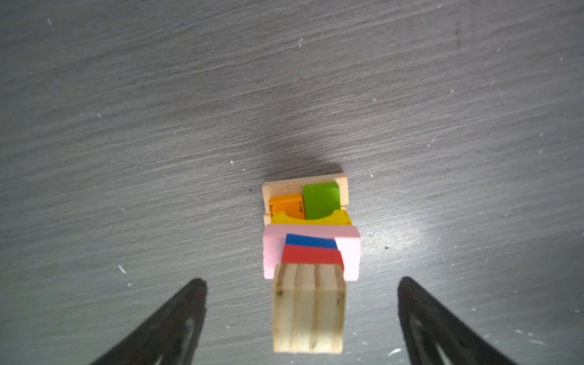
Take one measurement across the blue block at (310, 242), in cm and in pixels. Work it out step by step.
Physical size ≈ 2.9 cm
Edge pixels: (285, 239), (336, 245)
Size in pixels = sqrt((336 - 285)^2 + (245 - 239)^2) = 51 px
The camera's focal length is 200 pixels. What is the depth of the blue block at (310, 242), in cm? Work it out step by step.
Distance from the camera = focal length * physical size / size in pixels = 200 * 2.9 / 51 = 11.4 cm
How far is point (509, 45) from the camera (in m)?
0.165
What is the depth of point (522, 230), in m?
0.197
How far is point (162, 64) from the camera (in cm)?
17.1
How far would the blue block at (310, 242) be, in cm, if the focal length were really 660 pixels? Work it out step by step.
Distance from the camera = focal length * physical size / size in pixels = 660 * 2.9 / 51 = 37.5 cm
